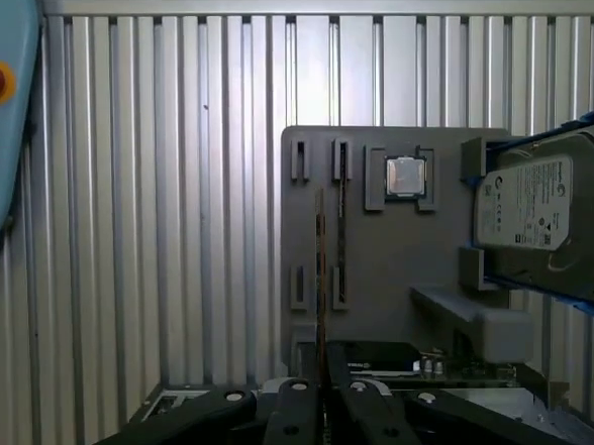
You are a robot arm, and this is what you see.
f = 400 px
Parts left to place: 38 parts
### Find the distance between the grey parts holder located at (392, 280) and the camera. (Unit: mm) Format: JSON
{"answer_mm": 353}

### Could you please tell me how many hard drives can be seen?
One hard drive

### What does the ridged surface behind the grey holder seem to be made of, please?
The ridged surface seems to be made of metal.

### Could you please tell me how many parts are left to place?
38 parts

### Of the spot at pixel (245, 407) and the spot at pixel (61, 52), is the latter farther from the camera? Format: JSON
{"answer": true}

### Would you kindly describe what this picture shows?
A dark gripper reaches in over a ridged silvery surface, where a grey holder carries a processor chip and thin upright boards, with a hard drive in a blue-edged frame to the right and part of a light blue object at the left edge.

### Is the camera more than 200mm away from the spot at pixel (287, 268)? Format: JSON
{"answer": true}

